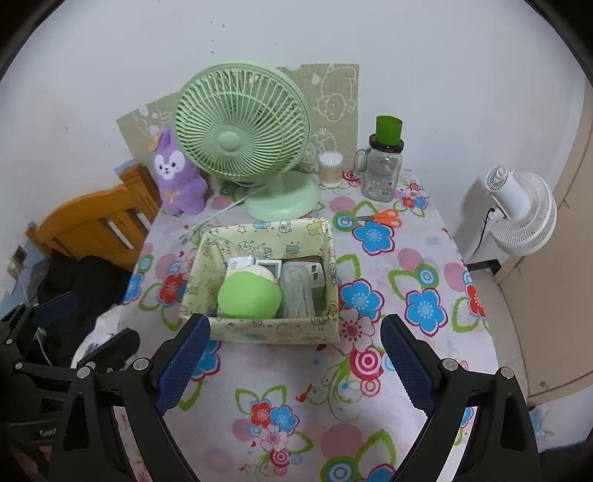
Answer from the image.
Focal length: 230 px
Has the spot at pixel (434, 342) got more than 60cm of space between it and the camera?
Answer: no
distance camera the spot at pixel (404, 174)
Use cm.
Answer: approx. 53.9cm
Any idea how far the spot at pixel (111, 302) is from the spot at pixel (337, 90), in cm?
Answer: approx. 100.3cm
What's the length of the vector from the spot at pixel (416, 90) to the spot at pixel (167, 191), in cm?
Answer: approx. 64.8cm
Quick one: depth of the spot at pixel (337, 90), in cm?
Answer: approx. 40.3cm
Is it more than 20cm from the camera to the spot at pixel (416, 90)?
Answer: yes
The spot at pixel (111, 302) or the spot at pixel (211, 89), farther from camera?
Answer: the spot at pixel (111, 302)
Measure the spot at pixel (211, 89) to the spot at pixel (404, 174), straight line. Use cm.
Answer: approx. 51.0cm
